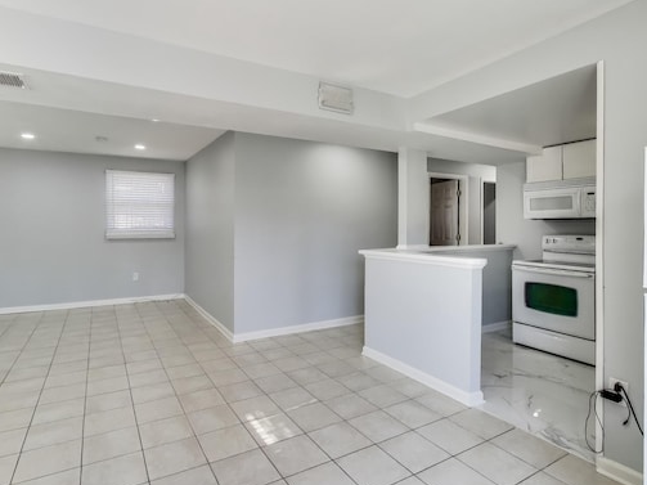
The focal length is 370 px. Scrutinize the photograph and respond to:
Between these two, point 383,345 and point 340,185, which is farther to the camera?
point 340,185

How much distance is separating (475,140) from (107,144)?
4.80 metres

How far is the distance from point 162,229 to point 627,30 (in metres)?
6.47

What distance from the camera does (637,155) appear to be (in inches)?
78.0

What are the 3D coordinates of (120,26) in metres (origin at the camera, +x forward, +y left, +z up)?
(2.27, 1.25, 1.33)

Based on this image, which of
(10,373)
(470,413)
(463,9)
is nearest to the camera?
(463,9)

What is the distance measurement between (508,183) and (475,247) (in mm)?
1205

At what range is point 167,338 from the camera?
14.6 feet

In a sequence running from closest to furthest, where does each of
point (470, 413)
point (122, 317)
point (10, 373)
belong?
point (470, 413), point (10, 373), point (122, 317)

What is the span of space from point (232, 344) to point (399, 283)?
80.7 inches

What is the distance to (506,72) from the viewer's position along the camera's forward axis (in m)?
2.71

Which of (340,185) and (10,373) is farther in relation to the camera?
(340,185)

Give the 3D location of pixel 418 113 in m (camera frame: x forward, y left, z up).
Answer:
(3.43, -0.87, 1.18)

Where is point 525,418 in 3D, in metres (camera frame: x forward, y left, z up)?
(2.66, -1.42, -1.24)

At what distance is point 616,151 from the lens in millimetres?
2056

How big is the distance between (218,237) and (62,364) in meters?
2.13

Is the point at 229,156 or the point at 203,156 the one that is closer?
the point at 229,156

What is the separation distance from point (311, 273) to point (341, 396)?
202 centimetres

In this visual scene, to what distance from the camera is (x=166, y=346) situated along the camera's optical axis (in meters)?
4.17

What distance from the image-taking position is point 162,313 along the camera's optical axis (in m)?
5.70

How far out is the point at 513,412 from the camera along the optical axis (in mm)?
2755

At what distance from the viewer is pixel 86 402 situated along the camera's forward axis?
2856mm

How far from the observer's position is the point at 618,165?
2.05 meters
